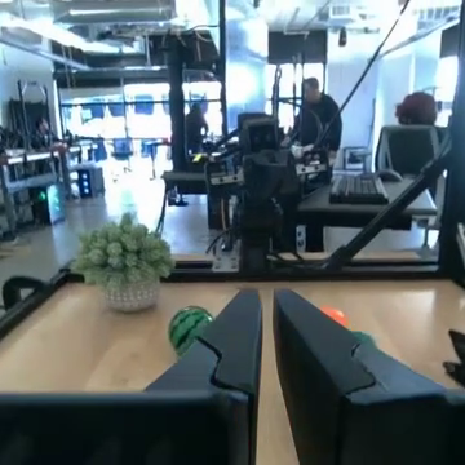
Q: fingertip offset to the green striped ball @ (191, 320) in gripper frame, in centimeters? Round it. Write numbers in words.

Six centimetres left, twenty-two centimetres down, thirty-five centimetres forward

